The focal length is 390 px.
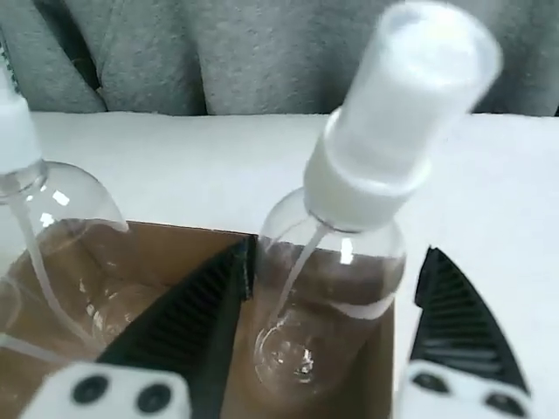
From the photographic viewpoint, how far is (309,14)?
0.251 m

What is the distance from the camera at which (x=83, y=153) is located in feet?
1.050

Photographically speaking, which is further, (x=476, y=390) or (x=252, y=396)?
(x=252, y=396)

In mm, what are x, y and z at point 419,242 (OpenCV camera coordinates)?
(76, 19, 228)

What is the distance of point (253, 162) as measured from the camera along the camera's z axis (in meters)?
0.291

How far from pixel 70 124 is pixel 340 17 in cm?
25.3

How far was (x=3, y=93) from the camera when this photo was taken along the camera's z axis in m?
0.106

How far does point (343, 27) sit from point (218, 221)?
0.149 meters

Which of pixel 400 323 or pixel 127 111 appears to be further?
pixel 127 111

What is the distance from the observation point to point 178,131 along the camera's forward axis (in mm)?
330

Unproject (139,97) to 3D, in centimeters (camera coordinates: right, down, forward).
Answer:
(-12.6, -9.6, 33.6)

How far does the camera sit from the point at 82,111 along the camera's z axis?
0.367 m

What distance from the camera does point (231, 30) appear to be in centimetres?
26.3

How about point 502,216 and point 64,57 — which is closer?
point 502,216

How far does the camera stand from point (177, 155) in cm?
30.7

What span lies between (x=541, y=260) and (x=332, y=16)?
0.619 ft

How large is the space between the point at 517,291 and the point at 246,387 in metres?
0.142

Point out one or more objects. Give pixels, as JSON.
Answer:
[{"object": "capped bottle", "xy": [327, 305]}]
